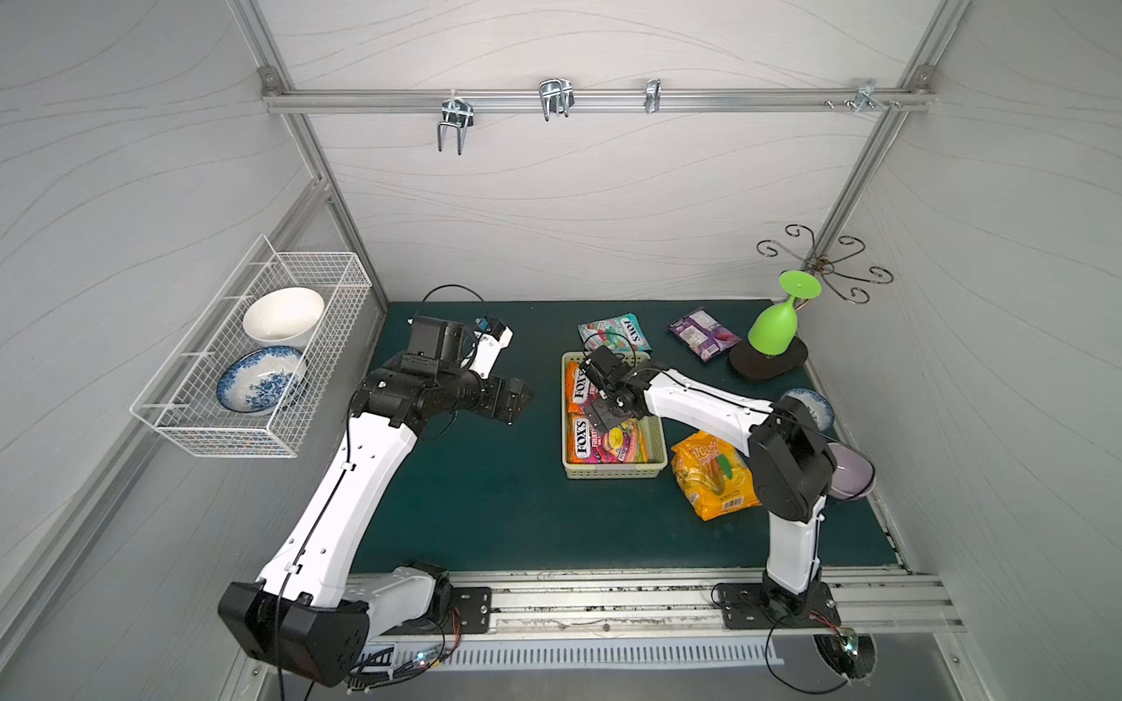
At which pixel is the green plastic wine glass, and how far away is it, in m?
(773, 330), 0.873 m
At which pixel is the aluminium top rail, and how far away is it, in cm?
(558, 100), 79.0 cm
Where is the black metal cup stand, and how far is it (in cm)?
(818, 267), 87.8 cm
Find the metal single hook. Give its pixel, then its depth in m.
(651, 102), 0.803 m
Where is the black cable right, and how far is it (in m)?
(766, 639), 0.661 m
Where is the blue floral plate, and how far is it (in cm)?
(258, 380), 66.2 cm
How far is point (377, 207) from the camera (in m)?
1.016
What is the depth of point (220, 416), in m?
0.640
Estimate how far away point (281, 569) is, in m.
0.388
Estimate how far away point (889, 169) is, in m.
0.915
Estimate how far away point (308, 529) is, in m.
0.402
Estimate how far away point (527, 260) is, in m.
1.172
